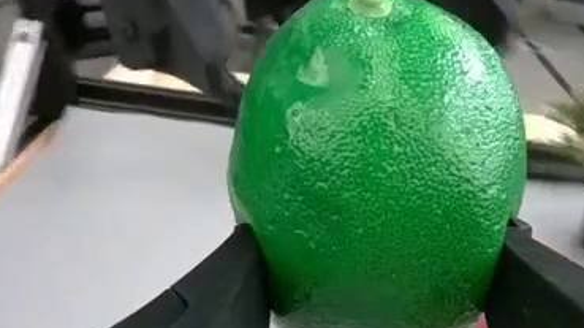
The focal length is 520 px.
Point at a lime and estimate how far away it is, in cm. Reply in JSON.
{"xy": [375, 167], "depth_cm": 8.2}
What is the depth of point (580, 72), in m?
3.400
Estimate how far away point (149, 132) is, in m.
0.543
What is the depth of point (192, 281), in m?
0.077
